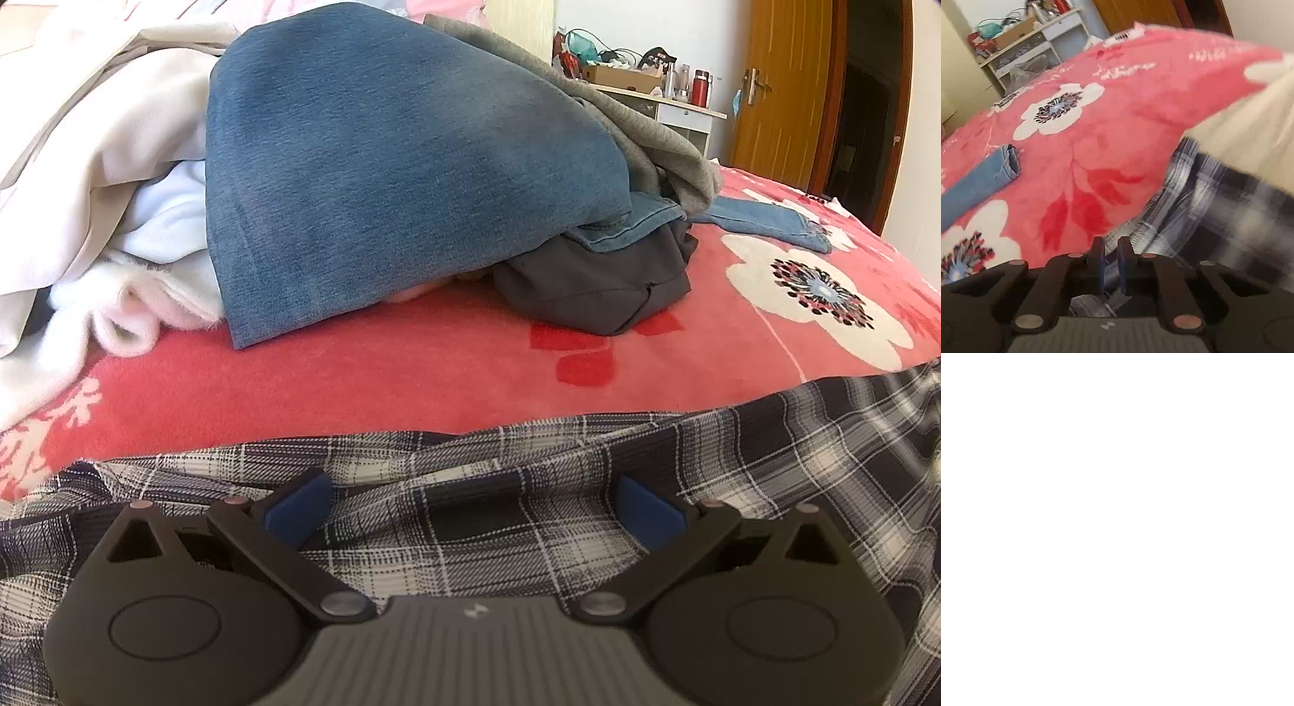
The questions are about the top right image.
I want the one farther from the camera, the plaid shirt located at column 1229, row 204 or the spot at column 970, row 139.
spot at column 970, row 139
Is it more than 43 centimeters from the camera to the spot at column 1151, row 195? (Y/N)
N
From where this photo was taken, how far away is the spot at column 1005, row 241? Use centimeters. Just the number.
28.7
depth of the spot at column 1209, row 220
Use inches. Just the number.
7.2
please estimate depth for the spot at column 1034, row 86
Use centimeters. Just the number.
78.6
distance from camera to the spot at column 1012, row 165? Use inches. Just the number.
15.8
